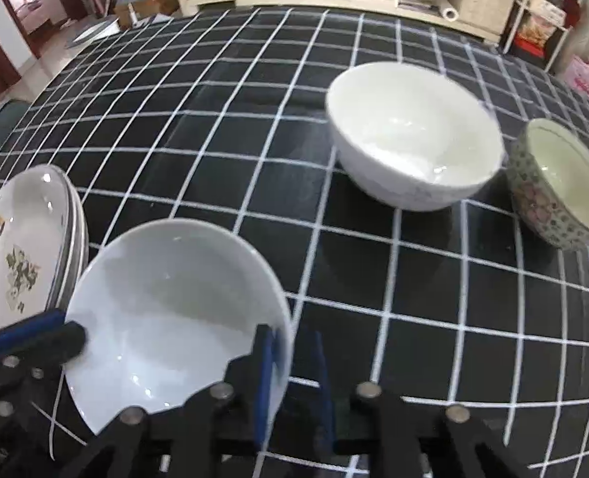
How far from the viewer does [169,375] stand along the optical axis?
142 mm

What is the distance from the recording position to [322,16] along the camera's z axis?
1.072ft

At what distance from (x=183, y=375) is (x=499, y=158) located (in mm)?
218

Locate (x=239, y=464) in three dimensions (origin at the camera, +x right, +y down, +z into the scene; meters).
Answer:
(-0.031, 0.124, 0.127)

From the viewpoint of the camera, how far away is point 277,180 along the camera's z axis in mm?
205

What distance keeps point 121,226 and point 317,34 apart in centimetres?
30.7

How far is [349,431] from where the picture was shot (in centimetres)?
6.5

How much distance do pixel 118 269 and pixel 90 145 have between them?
195 mm

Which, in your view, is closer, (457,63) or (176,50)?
(457,63)

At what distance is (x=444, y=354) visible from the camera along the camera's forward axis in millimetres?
149

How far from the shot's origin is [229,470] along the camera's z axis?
125mm

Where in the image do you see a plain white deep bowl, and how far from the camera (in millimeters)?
[413, 141], 199 millimeters

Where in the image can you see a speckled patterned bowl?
(559, 184)

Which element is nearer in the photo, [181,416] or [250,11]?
[181,416]

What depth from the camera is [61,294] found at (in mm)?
128

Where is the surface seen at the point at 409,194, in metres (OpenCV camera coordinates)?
(0.060, -0.024, 0.146)

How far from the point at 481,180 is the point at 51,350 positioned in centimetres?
22.3

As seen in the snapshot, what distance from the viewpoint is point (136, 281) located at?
5.64 inches

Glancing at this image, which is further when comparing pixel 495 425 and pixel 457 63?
pixel 457 63
